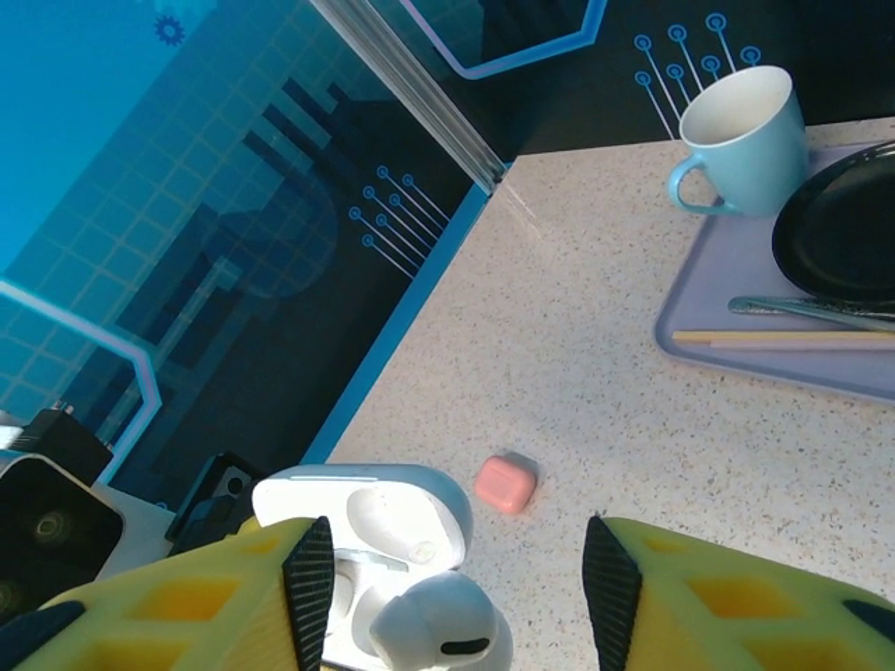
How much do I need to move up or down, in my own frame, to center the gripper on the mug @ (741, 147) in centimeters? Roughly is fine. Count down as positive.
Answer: -2
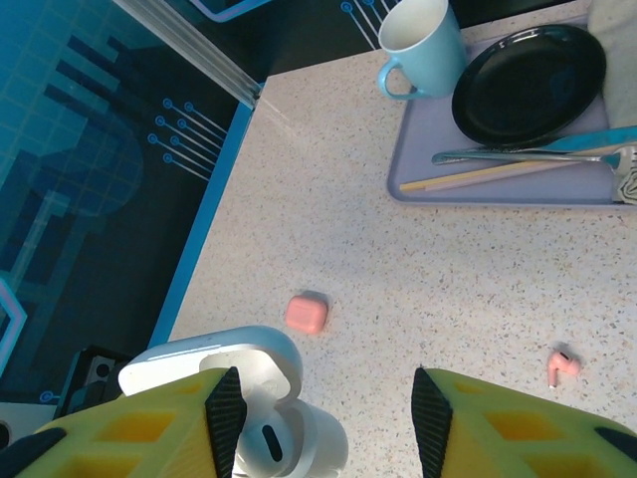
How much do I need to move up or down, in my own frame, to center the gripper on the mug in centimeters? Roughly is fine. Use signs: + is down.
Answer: -6
